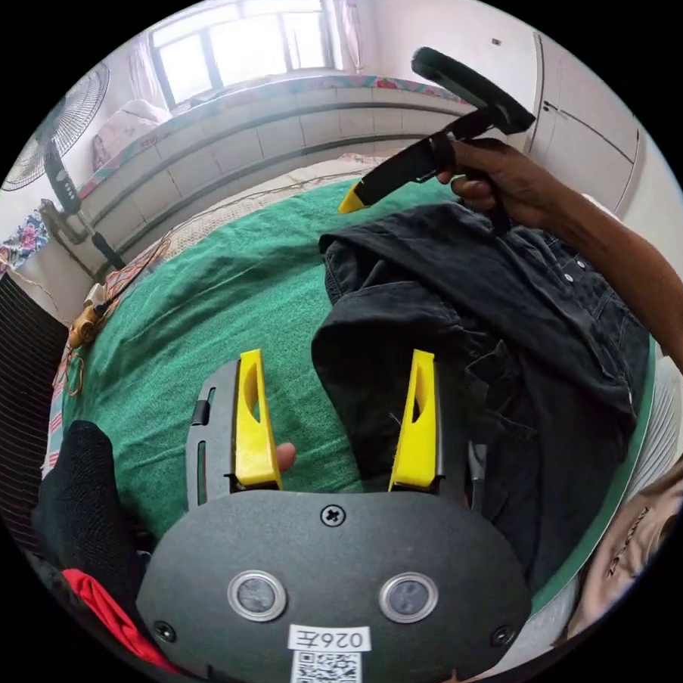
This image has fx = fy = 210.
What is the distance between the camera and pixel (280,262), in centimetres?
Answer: The camera is 27.6cm from pixel (280,262).
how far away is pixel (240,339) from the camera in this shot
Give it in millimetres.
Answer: Close to 226mm.
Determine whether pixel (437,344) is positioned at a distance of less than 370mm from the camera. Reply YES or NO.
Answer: YES
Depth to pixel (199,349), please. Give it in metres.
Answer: Looks like 0.229m.
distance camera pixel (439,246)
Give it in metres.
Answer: It's 0.257m away.
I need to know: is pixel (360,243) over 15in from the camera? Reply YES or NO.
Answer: NO
